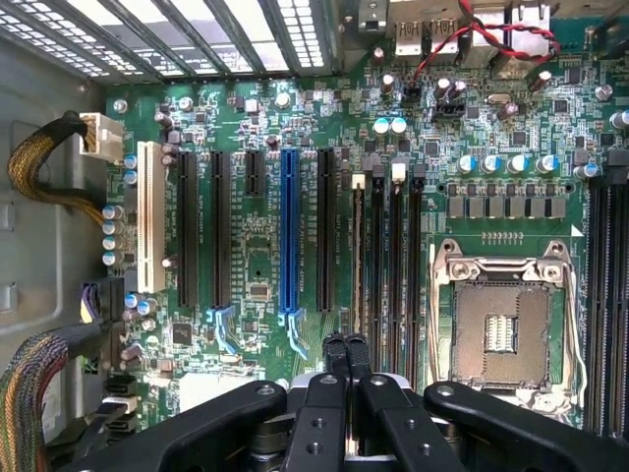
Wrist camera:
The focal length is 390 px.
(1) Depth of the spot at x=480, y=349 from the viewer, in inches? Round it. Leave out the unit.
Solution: 8
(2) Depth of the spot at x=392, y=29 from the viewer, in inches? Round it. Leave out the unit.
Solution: 8
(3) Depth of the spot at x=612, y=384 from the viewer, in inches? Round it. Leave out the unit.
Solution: 8
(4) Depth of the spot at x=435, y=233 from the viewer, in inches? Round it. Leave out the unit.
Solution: 8
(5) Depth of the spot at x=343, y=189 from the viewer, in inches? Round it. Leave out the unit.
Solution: 9
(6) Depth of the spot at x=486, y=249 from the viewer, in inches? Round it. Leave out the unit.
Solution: 8
